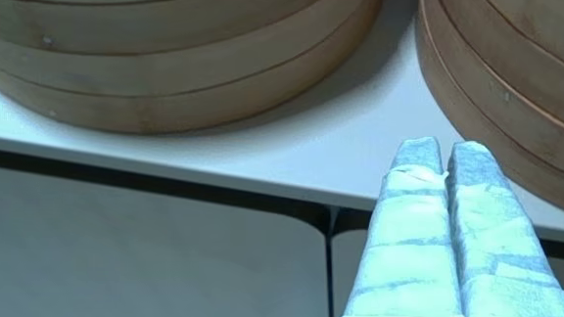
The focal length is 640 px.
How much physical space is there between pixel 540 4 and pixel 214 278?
318 millimetres

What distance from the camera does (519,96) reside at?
271 mm

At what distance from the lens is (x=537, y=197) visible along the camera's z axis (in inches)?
12.37

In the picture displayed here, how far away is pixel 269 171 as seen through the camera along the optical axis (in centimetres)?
33.8

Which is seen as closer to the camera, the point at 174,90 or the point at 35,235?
the point at 174,90

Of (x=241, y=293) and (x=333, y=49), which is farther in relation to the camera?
(x=241, y=293)

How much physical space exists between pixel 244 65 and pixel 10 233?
10.31 inches

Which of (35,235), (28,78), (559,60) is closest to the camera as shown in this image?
(559,60)

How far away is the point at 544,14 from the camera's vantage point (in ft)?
0.76

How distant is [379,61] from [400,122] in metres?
0.04

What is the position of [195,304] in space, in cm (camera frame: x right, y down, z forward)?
(-6.8, 12.1, 53.6)

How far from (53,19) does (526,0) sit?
19.2 cm

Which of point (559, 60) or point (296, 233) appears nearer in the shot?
point (559, 60)

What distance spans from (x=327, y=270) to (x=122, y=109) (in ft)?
0.54

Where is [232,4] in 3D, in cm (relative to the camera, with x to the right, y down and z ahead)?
(-2.0, -6.6, 28.5)

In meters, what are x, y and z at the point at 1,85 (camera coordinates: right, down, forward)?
(-0.143, -0.037, 0.362)

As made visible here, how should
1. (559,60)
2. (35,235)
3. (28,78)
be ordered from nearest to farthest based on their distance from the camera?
(559,60), (28,78), (35,235)

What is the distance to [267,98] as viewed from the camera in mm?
346

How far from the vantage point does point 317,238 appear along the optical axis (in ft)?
1.24

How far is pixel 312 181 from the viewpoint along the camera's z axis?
33.2 cm

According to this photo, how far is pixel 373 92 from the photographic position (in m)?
0.35

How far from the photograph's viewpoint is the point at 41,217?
44.9 cm

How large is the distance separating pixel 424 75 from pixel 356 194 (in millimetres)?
81
